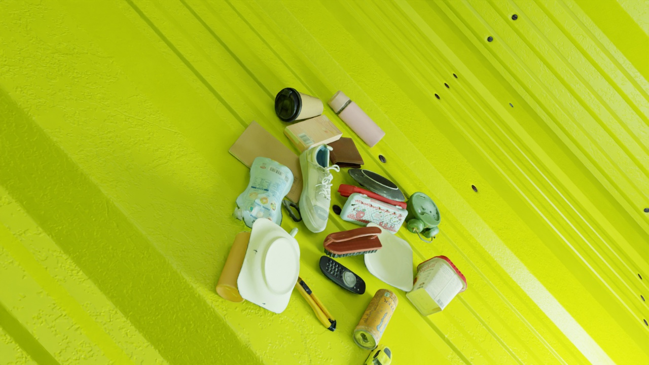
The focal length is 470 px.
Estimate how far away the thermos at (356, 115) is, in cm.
145.2
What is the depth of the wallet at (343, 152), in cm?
133.8
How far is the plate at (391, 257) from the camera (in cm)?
119.7
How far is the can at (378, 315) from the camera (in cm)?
105.0
